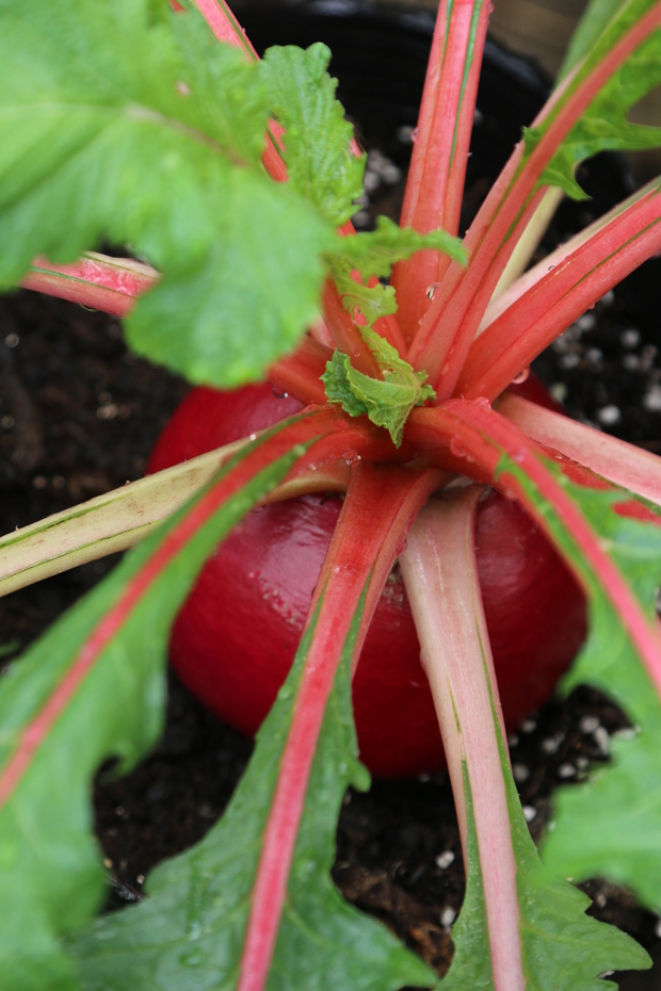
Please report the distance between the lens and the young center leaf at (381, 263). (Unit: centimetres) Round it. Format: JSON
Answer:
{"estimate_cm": 22}
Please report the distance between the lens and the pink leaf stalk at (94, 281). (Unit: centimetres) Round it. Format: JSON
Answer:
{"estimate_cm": 27}
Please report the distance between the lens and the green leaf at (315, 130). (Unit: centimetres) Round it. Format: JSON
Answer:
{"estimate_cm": 23}
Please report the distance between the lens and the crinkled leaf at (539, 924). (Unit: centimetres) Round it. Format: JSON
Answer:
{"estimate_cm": 24}
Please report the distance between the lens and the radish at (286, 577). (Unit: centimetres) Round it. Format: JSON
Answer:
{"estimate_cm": 28}
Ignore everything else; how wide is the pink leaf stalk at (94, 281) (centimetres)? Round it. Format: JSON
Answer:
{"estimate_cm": 1}
